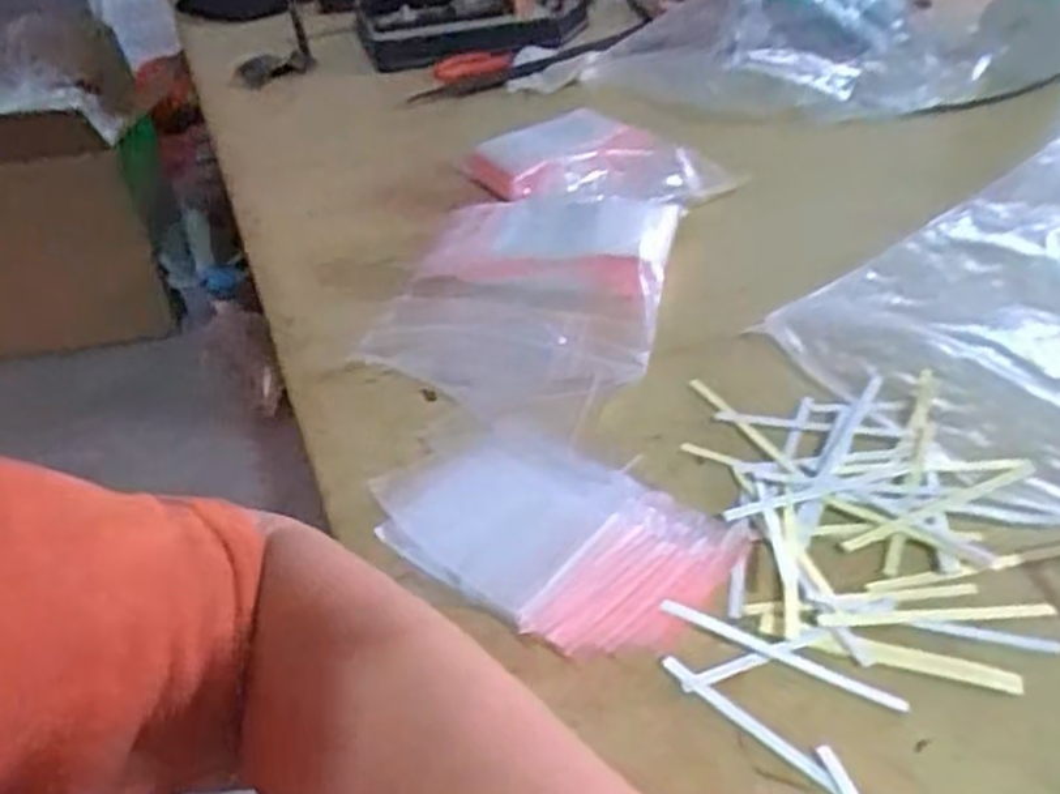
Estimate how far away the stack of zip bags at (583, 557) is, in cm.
43.9
